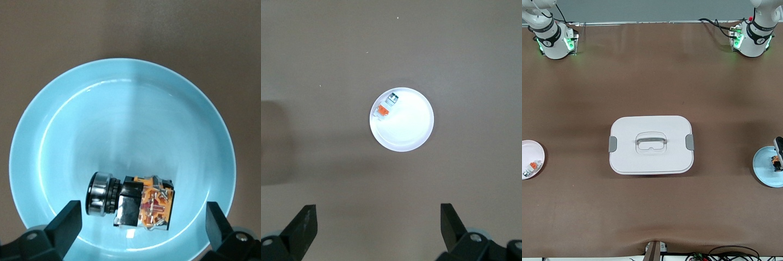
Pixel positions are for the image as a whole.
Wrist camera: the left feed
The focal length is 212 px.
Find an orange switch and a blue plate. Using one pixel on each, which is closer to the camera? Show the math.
Orange switch: at (136, 202), depth ≈ 15.9 cm
Blue plate: at (62, 136), depth ≈ 18.5 cm
Depths: 15.9 < 18.5
Answer: orange switch
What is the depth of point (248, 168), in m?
0.193
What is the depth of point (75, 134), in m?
0.185
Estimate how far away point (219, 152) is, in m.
0.181
